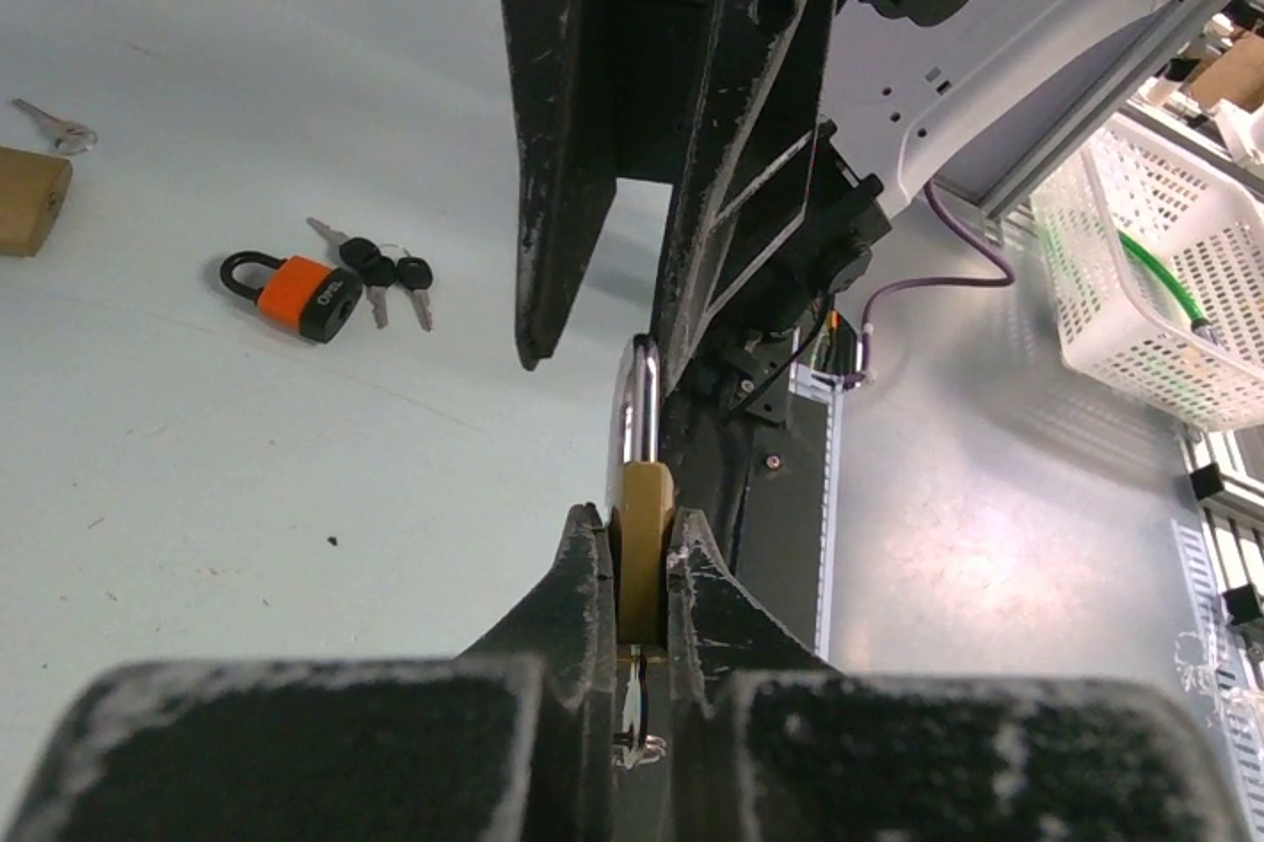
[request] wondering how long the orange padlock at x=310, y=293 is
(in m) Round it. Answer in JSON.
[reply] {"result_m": 0.08}
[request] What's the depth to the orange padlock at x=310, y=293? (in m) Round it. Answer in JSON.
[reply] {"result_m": 0.43}
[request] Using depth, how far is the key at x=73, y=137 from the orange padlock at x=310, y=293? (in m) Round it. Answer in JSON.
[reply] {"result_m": 0.18}
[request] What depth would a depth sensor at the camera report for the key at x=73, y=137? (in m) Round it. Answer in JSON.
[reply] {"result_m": 0.45}
